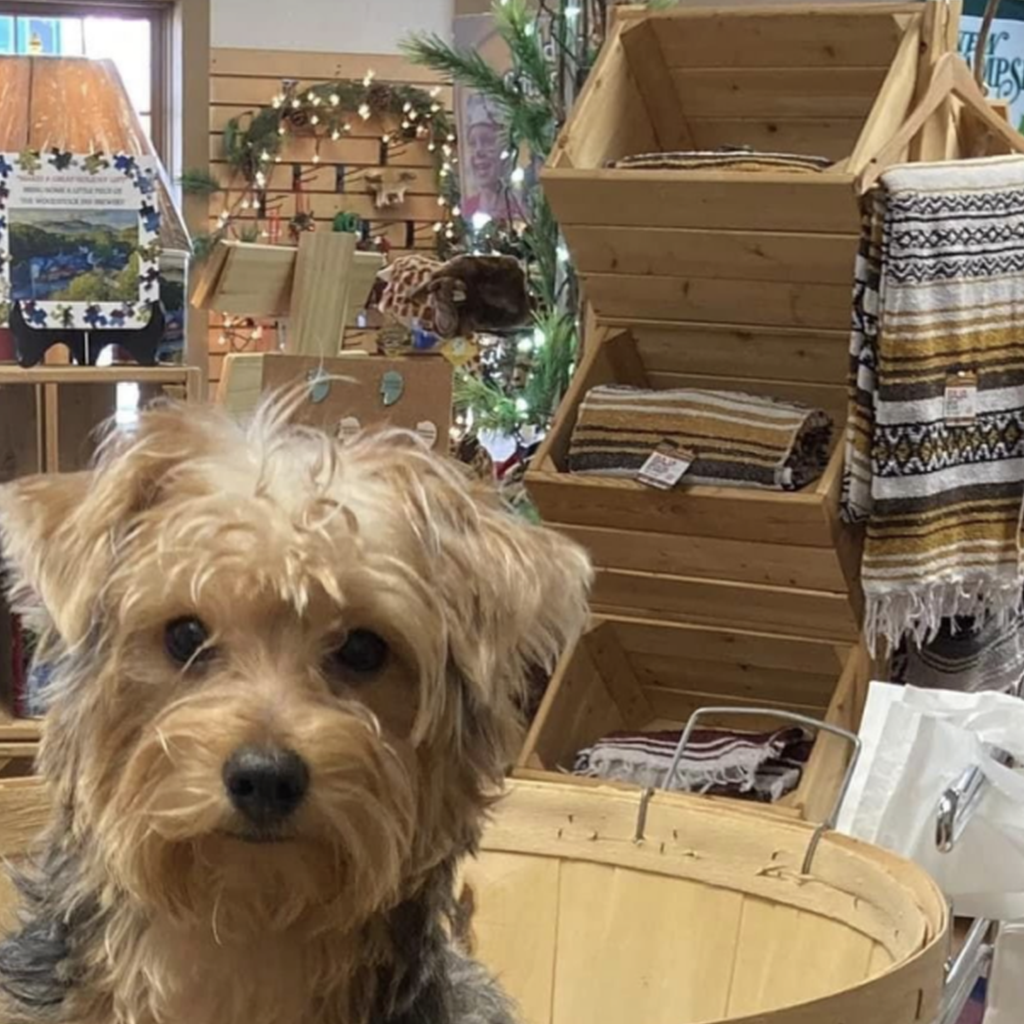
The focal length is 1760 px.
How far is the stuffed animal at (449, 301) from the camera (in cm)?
357.6
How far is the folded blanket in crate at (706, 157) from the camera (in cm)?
283.2
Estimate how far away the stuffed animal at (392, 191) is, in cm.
728.1
